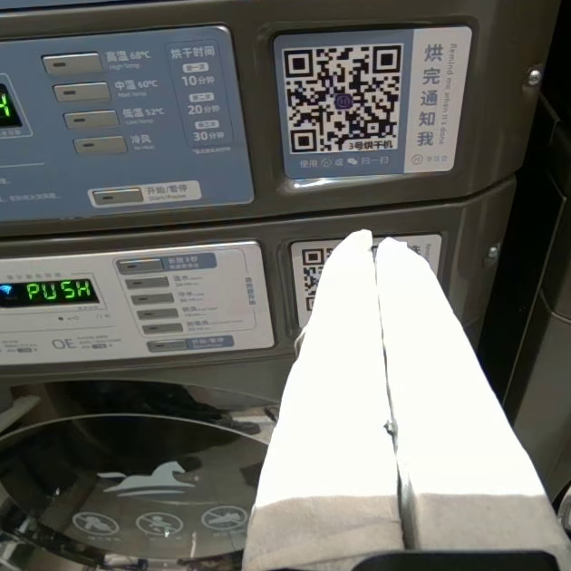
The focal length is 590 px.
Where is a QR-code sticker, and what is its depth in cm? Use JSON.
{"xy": [341, 80], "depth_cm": 30.8}
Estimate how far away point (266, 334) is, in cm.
43.6
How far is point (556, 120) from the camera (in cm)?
41.0
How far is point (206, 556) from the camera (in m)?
0.739
